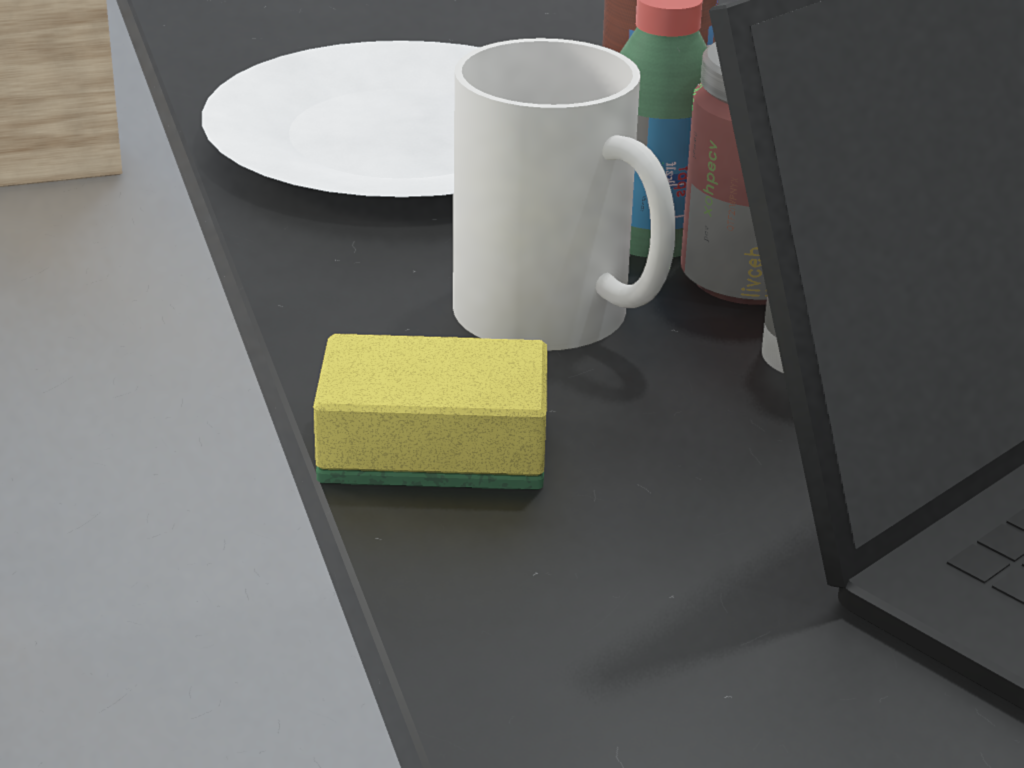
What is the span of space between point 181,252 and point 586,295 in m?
2.221

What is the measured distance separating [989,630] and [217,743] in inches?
57.37

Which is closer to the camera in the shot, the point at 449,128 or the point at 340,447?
the point at 340,447

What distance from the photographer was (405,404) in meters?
0.713

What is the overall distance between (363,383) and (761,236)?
17.6 centimetres

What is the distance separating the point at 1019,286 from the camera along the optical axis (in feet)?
2.370

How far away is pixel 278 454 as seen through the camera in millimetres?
2467

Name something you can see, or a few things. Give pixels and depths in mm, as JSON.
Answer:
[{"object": "sponge", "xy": [431, 412], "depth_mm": 711}]

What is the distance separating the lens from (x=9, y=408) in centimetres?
255.0

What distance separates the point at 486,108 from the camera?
0.774 m

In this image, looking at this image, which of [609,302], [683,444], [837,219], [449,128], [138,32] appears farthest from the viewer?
[138,32]

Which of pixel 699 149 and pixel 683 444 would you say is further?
pixel 699 149

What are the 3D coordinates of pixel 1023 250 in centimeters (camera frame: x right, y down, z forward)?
(19.7, -5.1, 72.3)

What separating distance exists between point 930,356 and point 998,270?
5.2 cm

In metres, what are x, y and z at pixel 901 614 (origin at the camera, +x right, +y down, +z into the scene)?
(0.135, 0.080, 0.648)

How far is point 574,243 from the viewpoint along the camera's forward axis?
79.8 centimetres

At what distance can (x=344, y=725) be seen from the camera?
201.5 cm

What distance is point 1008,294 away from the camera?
718mm
